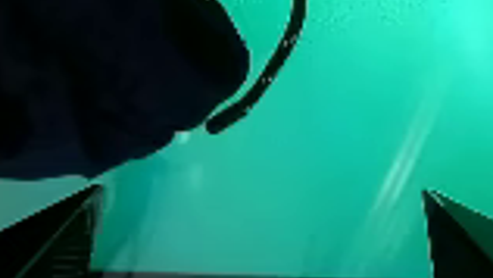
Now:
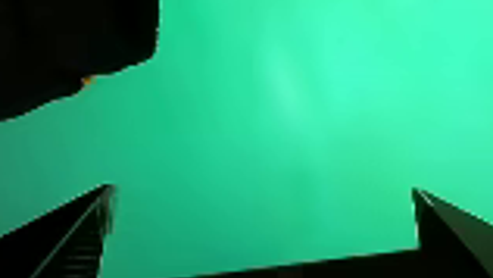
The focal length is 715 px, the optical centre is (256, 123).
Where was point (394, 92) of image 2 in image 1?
out of view
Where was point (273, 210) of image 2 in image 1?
[404, 206]
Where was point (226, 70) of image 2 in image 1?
out of view
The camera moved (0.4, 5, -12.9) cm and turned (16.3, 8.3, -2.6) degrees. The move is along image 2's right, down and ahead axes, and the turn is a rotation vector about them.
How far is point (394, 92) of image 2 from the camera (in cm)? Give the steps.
Match in image 1: out of view, so can't triangulate
Depth ≈ 31.5 cm
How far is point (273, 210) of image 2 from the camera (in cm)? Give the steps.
Match in image 1: (404, 206)
Lens distortion: small
With the camera's turn undone = (404, 206) rotated by (-16.3, -8.3, 2.6) degrees = (296, 427)
Shift in y = 427 − 210 = 217 px
Pixels from centre = 427 − 123 = 304 px
Depth = (focal length × move down − pixels from centre × move ahead) / shift = (715 × 5 − 304 × (-12.9)) / 217 = (3575 − (-3921.6)) / 217 = 7496.6 / 217 = 34.5 cm
